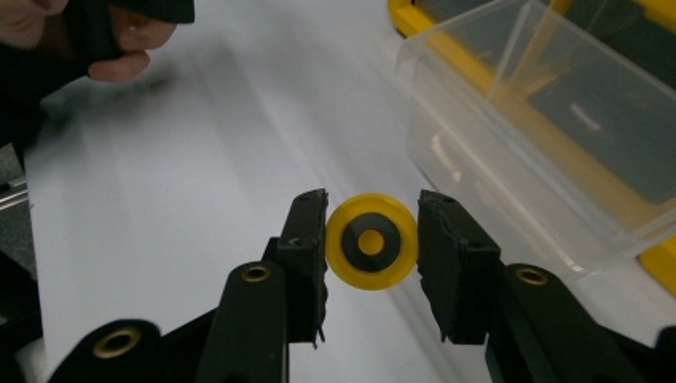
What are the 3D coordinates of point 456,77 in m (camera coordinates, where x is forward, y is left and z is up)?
(0.134, -0.046, 0.044)

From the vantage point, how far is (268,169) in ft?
0.805

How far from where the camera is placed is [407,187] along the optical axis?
0.233 metres

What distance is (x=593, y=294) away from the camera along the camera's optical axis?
19.2cm

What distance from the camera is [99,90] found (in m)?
0.295

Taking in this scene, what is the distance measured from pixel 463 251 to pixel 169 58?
0.329 meters

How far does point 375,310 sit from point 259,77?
0.688 ft

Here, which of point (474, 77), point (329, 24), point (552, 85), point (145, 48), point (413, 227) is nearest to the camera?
point (413, 227)

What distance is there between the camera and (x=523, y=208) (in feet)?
0.450

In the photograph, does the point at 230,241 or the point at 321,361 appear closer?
the point at 321,361

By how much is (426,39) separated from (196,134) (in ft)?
0.610

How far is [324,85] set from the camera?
28.5 centimetres

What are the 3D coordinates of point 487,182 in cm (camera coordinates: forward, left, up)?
(15.8, -6.8, 0.4)

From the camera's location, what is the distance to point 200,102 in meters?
0.281

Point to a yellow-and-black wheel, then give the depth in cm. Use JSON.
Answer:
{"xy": [370, 241], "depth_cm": 8.7}

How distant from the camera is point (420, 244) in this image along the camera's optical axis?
0.087m

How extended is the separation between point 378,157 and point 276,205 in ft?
0.258

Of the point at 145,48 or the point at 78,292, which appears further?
the point at 145,48

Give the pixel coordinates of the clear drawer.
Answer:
[541, 126]
